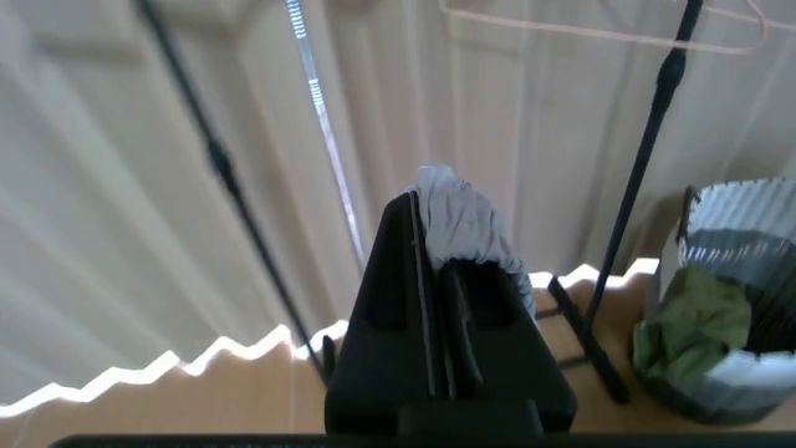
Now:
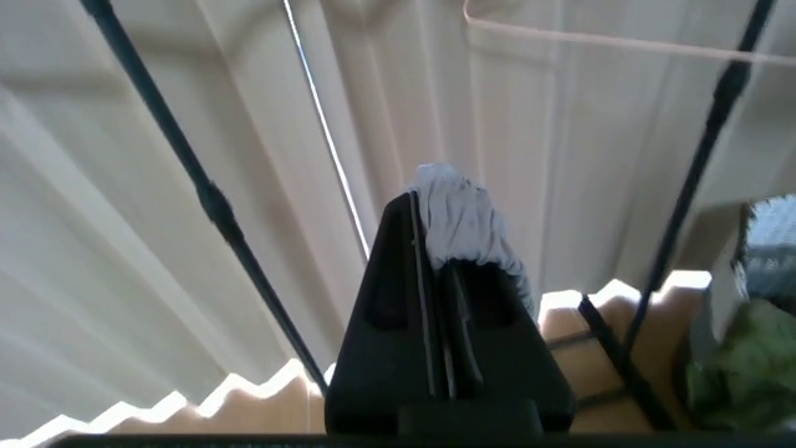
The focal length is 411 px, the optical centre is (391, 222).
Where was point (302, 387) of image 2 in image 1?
[287, 351]
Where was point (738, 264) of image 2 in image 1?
[681, 239]
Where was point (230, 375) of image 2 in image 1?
[221, 337]
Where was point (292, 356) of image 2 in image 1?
[281, 322]
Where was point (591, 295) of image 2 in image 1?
[561, 277]
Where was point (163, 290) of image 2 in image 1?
[162, 251]
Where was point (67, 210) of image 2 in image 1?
[79, 169]
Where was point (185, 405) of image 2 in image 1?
[176, 363]
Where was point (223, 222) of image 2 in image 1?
[226, 175]
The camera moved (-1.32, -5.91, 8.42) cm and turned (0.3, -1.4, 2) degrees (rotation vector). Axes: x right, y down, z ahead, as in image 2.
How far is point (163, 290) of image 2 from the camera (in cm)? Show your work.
Same point in image 1: (162, 251)
Lens distortion: small
Corrected for the turn = (162, 251) rotated by (-0.3, 1.4, -2) degrees = (176, 260)
Disparity in y = 260 − 290 = -30 px
Pixels from centre = 260 − 222 = 38 px
Depth = (focal length × move down − pixels from centre × move ahead) ÷ disparity = (411 × (-5.91) − 38 × 8.42) ÷ (-30) = (-2429.01 − 319.96) ÷ (-30) = -2748.97 ÷ (-30) = 91.6 cm
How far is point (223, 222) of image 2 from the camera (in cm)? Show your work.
Same point in image 1: (226, 175)
Lens distortion: small
Corrected for the turn = (226, 175) rotated by (-0.3, 1.4, -2) degrees = (236, 183)
Disparity in y = 183 − 222 = -39 px
Pixels from centre = 183 − 222 = -39 px
Depth = (focal length × move down − pixels from centre × move ahead) ÷ disparity = (411 × (-5.91) − (-39) × 8.42) ÷ (-39) = (-2429.01 − (-328.38)) ÷ (-39) = -2100.63 ÷ (-39) = 53.9 cm
